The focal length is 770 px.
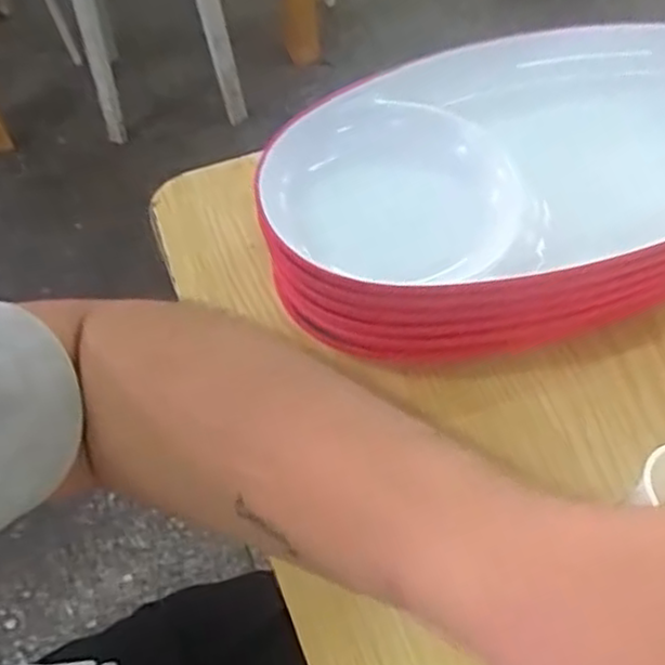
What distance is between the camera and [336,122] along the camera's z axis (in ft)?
1.423

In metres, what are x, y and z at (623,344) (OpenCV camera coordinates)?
(0.170, 0.007, 0.441)

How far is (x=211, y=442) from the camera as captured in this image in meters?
0.260

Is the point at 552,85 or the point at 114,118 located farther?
the point at 114,118

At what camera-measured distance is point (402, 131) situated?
44.1 centimetres

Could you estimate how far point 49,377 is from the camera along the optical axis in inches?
11.80

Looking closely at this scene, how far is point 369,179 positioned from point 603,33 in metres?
0.181

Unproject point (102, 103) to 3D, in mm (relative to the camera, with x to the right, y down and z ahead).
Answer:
(-490, -491, 1702)

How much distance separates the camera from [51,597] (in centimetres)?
114.1

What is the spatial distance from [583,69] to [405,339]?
0.713ft

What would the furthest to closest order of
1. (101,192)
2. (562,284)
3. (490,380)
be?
(101,192), (490,380), (562,284)

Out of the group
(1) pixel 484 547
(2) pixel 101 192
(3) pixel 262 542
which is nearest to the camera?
(1) pixel 484 547

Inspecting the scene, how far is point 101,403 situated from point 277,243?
12.3 centimetres

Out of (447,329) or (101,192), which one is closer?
(447,329)

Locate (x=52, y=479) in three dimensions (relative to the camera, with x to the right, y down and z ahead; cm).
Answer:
(-10.6, 5.6, 30.4)

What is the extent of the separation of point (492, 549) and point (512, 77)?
36.6 centimetres

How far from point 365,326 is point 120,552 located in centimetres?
89.4

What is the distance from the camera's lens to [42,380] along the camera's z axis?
0.973 feet

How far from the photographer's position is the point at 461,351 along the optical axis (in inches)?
16.19

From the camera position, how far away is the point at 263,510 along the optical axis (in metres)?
0.244

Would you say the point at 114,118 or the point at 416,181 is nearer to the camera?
the point at 416,181

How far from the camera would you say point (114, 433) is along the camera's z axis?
0.987ft

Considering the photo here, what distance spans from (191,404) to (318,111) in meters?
0.225
